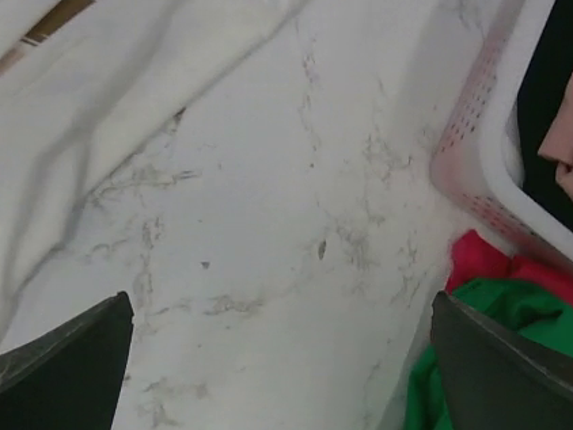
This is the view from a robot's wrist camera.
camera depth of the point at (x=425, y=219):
0.394 metres
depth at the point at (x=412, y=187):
0.392 metres
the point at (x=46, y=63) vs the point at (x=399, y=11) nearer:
The point at (x=46, y=63)
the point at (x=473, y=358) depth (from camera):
0.117 metres
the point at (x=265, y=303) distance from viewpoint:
0.340 metres
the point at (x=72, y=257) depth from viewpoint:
0.299 metres
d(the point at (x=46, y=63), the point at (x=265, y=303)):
0.192 metres
